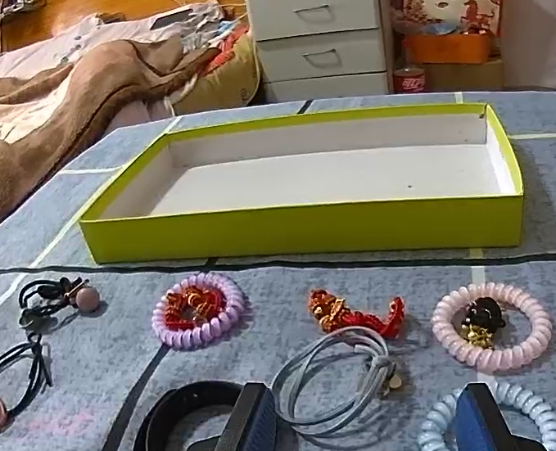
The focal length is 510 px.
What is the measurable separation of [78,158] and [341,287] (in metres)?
0.392

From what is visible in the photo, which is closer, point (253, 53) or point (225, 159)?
point (225, 159)

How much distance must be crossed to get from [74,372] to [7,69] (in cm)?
207.9

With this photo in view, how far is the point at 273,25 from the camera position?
1.396 metres

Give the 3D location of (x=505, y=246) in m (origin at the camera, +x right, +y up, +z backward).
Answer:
(0.123, -0.010, -0.254)

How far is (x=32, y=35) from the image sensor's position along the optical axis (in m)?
2.090

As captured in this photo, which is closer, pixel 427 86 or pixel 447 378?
pixel 447 378

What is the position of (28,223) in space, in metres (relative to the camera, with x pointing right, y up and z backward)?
(-0.228, 0.007, -0.419)

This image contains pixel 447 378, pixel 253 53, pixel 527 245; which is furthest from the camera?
pixel 253 53

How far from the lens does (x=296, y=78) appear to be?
1477mm

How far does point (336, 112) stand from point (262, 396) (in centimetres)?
31.3

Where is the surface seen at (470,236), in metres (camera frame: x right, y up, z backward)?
(0.102, -0.005, -0.255)

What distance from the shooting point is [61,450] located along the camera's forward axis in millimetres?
194

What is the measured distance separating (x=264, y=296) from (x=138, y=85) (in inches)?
34.28

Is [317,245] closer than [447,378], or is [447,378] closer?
[447,378]

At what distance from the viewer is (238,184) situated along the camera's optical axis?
382mm

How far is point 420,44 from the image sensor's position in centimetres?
152.9

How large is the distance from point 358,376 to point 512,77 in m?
1.811

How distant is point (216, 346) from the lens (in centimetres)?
23.5

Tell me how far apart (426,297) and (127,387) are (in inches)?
5.91

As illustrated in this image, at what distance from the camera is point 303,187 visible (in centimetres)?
35.6

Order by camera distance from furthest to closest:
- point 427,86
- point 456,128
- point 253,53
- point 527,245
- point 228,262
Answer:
point 427,86 → point 253,53 → point 456,128 → point 228,262 → point 527,245

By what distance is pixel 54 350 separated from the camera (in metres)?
0.263
